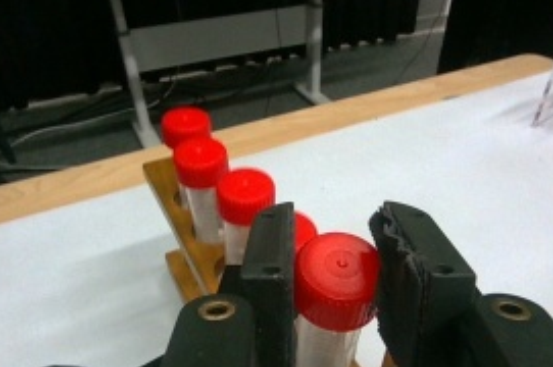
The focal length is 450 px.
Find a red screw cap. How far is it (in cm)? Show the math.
Location: (200, 162)
Opposite edges: (177, 166), (227, 160)
Size in the image = √((227 - 177)² + (166 - 160)²) = 50 px
True size ≈ 1.9 cm
Distance = focal length × true size / size in the image = 450 × 1.9 / 50 = 17.1 cm
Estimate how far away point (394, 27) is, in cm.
253.0
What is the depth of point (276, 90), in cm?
206.1
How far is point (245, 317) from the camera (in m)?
0.068
